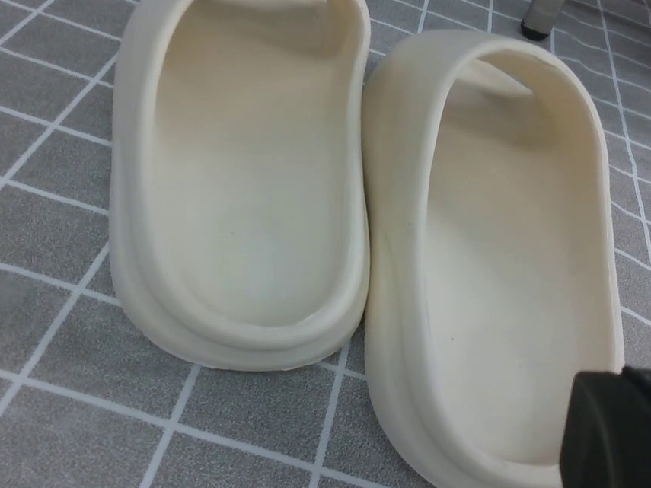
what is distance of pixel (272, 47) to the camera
Approx. 34.9 centimetres

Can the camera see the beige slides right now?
Yes

